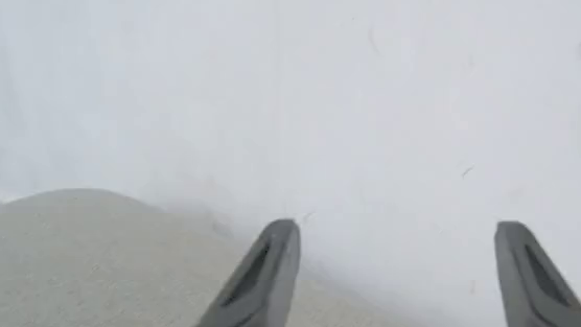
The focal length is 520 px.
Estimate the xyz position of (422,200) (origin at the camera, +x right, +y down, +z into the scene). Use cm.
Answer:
(13.3, 3.8, 51.0)

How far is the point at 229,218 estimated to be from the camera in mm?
746

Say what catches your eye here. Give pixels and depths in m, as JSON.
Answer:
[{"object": "white wall", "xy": [568, 5], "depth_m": 0.356}]

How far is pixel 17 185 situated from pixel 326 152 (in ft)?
2.791

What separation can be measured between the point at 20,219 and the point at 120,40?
0.266 metres

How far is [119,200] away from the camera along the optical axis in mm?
693

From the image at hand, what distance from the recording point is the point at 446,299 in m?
0.538

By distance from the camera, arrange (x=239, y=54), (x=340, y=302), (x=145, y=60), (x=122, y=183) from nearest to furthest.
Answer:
(x=340, y=302), (x=239, y=54), (x=145, y=60), (x=122, y=183)

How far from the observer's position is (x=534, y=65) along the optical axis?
1.273 feet

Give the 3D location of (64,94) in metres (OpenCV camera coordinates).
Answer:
(-0.354, -0.109, 0.912)

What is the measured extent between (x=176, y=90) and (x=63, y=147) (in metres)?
0.370

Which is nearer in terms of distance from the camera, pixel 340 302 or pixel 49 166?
pixel 340 302

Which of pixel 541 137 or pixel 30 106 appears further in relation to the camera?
pixel 30 106

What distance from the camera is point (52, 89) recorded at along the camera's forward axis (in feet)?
3.061

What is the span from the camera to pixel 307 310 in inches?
19.07

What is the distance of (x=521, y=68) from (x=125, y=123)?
60.6cm

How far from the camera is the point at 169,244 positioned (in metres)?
0.594

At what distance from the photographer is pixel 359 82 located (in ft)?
1.672
